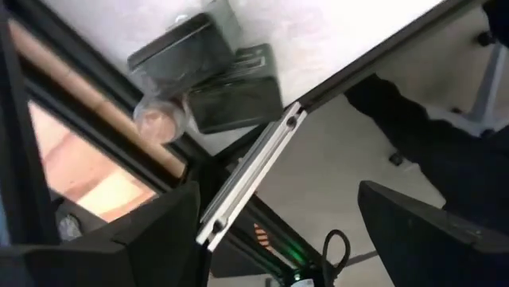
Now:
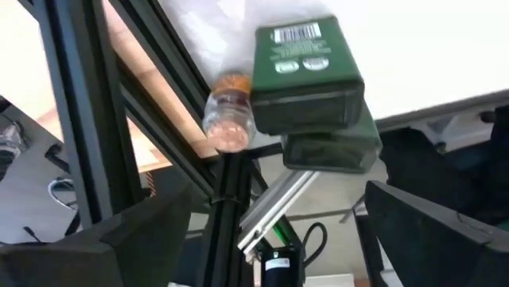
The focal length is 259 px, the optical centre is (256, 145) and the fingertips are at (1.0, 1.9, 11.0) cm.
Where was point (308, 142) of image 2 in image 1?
[206, 97]
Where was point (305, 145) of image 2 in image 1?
[203, 101]
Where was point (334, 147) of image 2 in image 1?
[233, 96]
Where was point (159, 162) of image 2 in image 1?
[144, 192]
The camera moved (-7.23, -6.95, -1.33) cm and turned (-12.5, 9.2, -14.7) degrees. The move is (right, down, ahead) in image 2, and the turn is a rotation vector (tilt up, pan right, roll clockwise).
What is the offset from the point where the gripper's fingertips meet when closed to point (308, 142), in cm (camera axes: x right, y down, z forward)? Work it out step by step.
Same point in image 1: (206, 97)
Lens distortion: small
With the camera's turn undone = (206, 97) rotated by (12.5, -9.2, 14.7) degrees = (179, 13)
Disparity in x = 179 - 308 = -129 px
Pixels from centre = 179 - 256 = -77 px
Depth = (focal length * move right - pixels from centre * move ahead) / disparity = (259 * (-7.23) - (-77) * (-1.33)) / (-129) = (-1872.57 - 102.41) / (-129) = -1974.98 / (-129) = 15.3 cm
Right of the camera = (x - centre x) * depth / focal length = (308 - 256) * 15.3 / 259 = 3.1 cm
Down from the camera = (y - centre y) * depth / focal length = (142 - 145) * 15.3 / 259 = -0.2 cm
Offset = (right, down, depth) - fingertips = (3.1, -0.2, 15.3) - (1.0, 1.9, 11.0) = (2.1, -2.1, 4.3) cm
Between the fingers? no
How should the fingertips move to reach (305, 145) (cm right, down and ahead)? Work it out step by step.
Same point in image 1: (203, 101)
Lens distortion: small
With the camera's turn undone = (203, 101) rotated by (12.5, -9.2, 14.7) degrees = (175, 17)
Disparity in x = 175 - 305 = -130 px
Pixels from centre = 175 - 256 = -81 px
Depth = (focal length * move right - pixels from centre * move ahead) / disparity = (259 * (-7.23) - (-81) * (-1.33)) / (-130) = (-1872.57 - 107.73) / (-130) = -1980.3 / (-130) = 15.2 cm
Right of the camera = (x - centre x) * depth / focal length = (305 - 256) * 15.2 / 259 = 2.9 cm
Down from the camera = (y - centre y) * depth / focal length = (145 - 145) * 15.2 / 259 = 0.0 cm
Offset = (right, down, depth) - fingertips = (2.9, 0.0, 15.2) - (1.0, 1.9, 11.0) = (1.9, -1.9, 4.2) cm
Between the fingers? no
